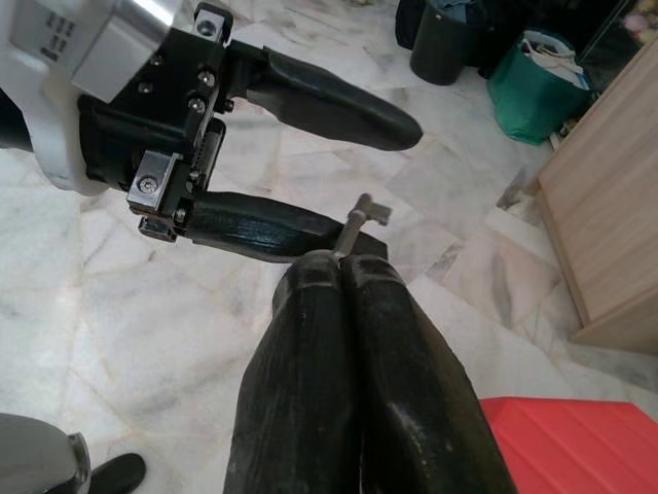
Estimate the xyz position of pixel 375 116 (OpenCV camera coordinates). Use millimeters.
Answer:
(19, -52, 169)

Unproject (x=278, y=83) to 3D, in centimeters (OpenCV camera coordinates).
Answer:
(-2.0, -6.3, 16.2)

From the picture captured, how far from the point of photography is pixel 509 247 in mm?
1258

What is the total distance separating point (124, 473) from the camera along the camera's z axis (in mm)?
743

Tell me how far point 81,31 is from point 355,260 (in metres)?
0.078

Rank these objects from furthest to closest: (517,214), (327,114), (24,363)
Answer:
(517,214) > (24,363) > (327,114)

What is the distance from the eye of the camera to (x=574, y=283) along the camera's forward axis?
3.721 feet

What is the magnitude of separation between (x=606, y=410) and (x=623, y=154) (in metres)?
0.753

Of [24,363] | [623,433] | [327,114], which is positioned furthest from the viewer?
[24,363]

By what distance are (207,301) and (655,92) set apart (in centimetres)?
116.3

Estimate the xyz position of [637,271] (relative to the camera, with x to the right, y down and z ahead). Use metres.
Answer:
(0.709, 0.061, 0.945)

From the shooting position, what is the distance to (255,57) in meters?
0.156

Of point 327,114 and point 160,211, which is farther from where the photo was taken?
point 327,114

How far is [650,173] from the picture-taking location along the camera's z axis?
95.4 centimetres

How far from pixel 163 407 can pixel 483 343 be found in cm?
76.2

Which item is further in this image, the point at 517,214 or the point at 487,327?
the point at 517,214

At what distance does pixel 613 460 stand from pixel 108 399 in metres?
0.843

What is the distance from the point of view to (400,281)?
7.9 cm

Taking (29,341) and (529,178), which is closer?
(29,341)

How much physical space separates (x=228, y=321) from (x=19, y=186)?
645 millimetres

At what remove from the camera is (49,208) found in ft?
3.373

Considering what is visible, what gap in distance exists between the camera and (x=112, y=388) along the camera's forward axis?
832mm

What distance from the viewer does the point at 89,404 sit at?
80.8cm
